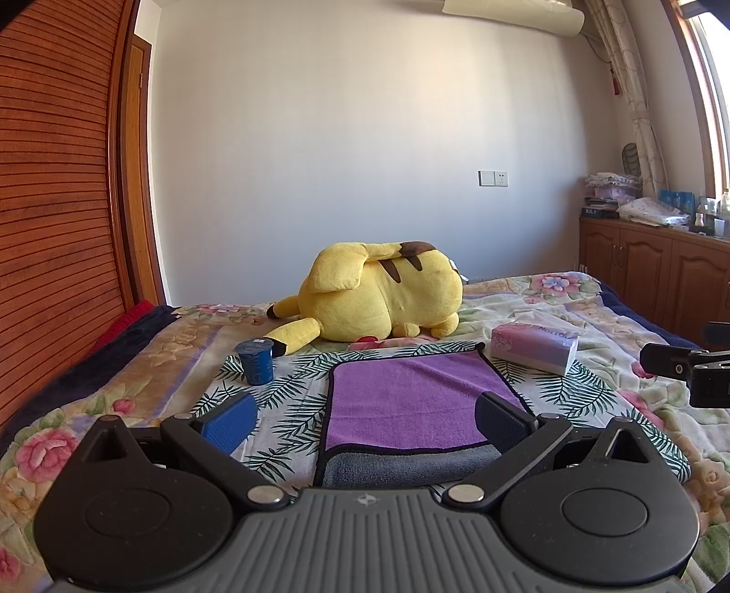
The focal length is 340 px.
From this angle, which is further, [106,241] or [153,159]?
[153,159]

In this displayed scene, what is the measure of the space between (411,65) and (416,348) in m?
1.563

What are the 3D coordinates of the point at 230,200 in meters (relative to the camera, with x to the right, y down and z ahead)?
(-0.717, -0.599, 1.589)

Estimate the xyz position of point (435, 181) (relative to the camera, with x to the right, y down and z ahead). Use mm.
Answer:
(338, -678, 1597)

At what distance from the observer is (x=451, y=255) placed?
1714 mm

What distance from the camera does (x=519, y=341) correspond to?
0.538m

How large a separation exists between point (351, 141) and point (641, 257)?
1.506m

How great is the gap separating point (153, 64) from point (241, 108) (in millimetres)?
756

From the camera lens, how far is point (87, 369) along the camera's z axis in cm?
49.5

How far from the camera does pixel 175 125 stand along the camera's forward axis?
1430 mm

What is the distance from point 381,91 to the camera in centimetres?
144.5

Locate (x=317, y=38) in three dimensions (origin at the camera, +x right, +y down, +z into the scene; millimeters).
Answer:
(-269, -1464, 1329)

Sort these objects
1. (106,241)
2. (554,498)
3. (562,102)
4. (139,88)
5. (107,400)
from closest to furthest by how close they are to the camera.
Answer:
1. (554,498)
2. (107,400)
3. (106,241)
4. (139,88)
5. (562,102)

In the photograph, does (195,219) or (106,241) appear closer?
(106,241)

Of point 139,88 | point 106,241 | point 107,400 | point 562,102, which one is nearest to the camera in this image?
point 107,400

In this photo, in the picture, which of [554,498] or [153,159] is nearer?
[554,498]

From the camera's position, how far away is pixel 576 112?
1443mm

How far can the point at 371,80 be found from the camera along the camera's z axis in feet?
4.671

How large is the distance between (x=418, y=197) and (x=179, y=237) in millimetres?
1306

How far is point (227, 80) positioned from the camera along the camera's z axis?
4.500ft

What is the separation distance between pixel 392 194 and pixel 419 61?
77.1 centimetres

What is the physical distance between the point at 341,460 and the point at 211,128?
179.7 cm

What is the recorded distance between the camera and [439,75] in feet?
4.652
